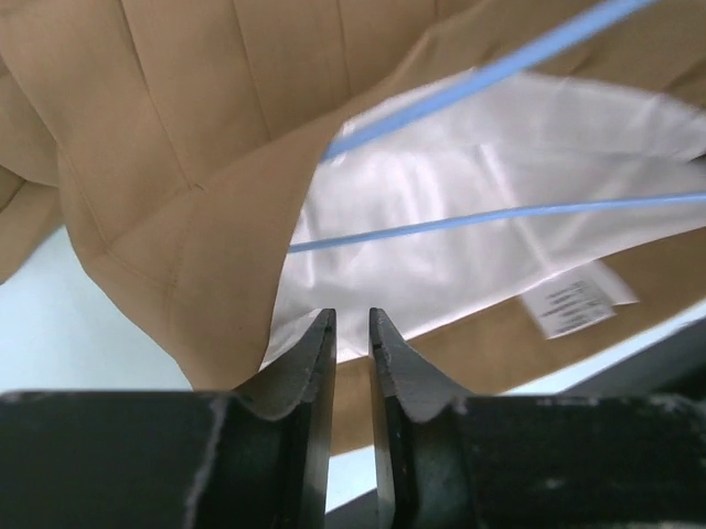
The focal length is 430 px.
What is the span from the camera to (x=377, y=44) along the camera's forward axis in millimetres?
215

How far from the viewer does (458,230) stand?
9.49 inches

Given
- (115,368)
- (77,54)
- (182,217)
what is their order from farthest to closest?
1. (115,368)
2. (77,54)
3. (182,217)

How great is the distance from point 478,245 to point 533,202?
3.9 centimetres

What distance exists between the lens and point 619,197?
23.6cm

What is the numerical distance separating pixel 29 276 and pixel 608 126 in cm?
32.8

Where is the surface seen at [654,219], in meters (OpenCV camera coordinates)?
(0.161, -0.026, 0.231)

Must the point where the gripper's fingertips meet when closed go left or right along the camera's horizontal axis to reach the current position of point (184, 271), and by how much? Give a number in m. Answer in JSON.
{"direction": "left", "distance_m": 0.061}

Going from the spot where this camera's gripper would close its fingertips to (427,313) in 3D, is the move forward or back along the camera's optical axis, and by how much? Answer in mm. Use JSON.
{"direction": "forward", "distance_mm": 80}

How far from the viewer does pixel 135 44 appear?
0.197 metres

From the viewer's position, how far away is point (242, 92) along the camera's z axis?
0.674ft

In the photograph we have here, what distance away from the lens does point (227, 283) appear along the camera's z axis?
0.148 meters

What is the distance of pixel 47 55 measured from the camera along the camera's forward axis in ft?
0.622

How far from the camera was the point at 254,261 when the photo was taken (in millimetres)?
142

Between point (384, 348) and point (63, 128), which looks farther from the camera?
point (63, 128)

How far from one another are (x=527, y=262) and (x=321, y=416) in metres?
0.172

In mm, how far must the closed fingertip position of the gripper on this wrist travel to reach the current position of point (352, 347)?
78

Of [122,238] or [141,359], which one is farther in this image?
[141,359]

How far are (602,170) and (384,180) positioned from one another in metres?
0.123

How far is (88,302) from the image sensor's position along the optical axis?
0.776ft

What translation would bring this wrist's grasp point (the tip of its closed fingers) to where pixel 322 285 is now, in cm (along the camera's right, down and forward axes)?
(-1.7, -0.8, 9.4)

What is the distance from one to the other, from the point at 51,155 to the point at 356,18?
0.164 meters

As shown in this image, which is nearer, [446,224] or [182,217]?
[182,217]

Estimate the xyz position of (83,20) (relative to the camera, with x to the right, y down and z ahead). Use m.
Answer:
(-0.123, -0.112, 0.192)

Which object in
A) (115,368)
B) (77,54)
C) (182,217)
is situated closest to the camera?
(182,217)

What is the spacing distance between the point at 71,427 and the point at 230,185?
127 millimetres

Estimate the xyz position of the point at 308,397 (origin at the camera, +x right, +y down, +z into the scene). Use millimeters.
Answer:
(-9, 23, 78)
